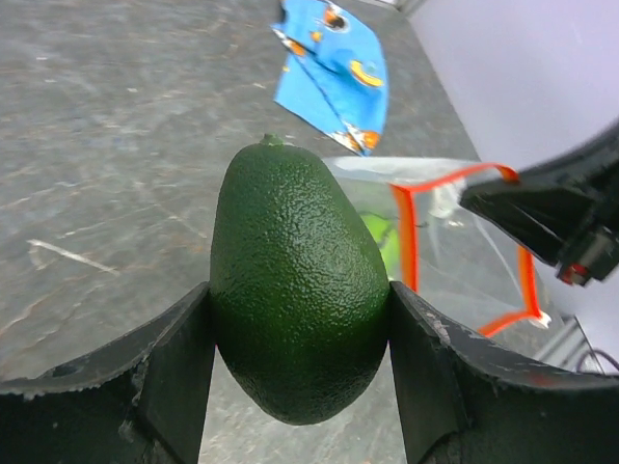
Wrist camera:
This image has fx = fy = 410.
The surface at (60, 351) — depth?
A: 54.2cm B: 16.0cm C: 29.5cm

C

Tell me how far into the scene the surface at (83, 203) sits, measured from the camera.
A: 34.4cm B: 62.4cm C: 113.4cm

A

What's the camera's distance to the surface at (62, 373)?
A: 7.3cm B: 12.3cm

A

